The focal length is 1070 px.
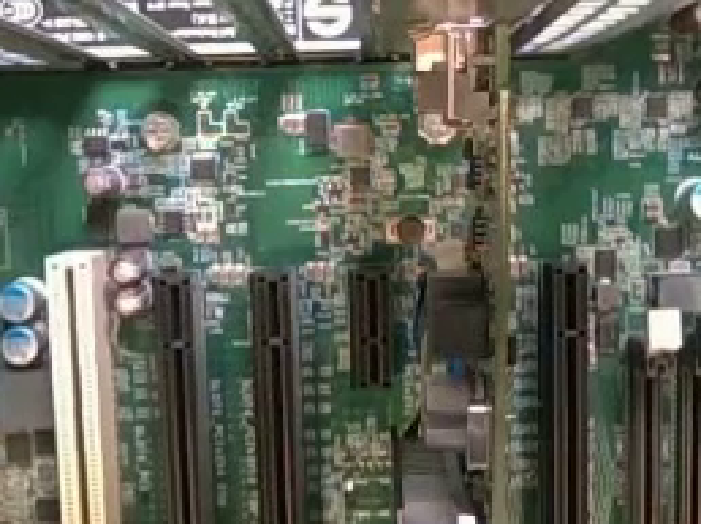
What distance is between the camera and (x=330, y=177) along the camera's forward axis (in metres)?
0.23

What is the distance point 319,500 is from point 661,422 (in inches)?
3.01

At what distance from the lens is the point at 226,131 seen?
0.23 m

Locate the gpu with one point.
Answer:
(449,452)

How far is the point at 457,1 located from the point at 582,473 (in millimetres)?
127

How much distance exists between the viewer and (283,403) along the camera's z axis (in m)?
0.23

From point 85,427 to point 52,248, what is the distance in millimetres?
39

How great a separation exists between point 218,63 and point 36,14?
7.6 cm

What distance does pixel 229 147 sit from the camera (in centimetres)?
22.8

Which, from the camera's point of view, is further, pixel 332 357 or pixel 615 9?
pixel 332 357

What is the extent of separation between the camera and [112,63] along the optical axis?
223 mm

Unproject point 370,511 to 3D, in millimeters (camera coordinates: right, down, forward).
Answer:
(5, 55, 235)

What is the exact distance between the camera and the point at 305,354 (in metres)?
0.23

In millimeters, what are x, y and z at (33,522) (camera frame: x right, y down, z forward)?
(-70, 57, 234)

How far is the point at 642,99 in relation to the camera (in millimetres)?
226

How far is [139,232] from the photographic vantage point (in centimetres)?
22.8

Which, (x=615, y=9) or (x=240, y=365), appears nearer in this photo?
(x=615, y=9)
